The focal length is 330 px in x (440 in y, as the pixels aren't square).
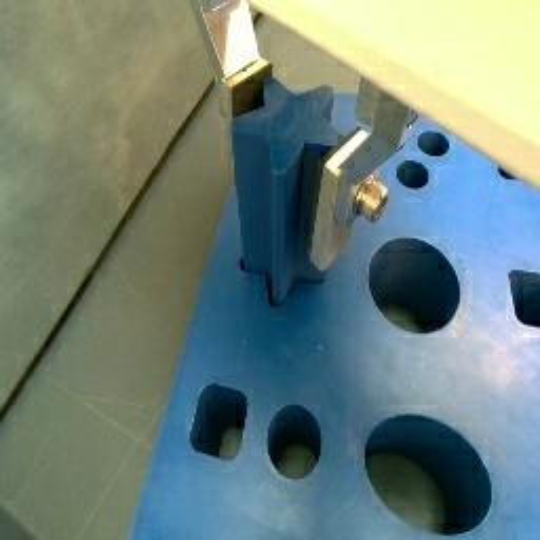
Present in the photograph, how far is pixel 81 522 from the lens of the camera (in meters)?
0.182

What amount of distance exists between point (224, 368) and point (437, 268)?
12.0cm

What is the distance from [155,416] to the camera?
203 mm

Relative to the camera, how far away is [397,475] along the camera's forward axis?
169mm

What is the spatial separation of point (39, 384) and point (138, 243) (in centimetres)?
10.1

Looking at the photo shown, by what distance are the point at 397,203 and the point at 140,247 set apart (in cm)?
19.3

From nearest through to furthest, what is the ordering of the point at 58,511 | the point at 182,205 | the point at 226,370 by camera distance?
the point at 226,370
the point at 58,511
the point at 182,205

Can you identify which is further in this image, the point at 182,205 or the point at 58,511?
the point at 182,205

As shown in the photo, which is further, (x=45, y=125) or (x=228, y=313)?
(x=45, y=125)

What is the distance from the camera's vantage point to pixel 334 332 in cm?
16.0

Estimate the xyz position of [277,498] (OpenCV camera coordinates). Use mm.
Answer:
(5, 68, 131)

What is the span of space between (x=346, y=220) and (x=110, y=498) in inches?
6.86

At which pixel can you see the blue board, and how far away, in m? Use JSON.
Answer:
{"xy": [222, 340], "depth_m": 0.164}

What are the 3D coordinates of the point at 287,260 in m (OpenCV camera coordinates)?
(0.011, -0.004, 0.147)

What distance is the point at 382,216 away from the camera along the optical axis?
18.7 centimetres

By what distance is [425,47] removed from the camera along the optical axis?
2.59 inches

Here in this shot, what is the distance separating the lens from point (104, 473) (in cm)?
19.2

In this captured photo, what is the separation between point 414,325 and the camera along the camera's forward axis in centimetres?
20.2
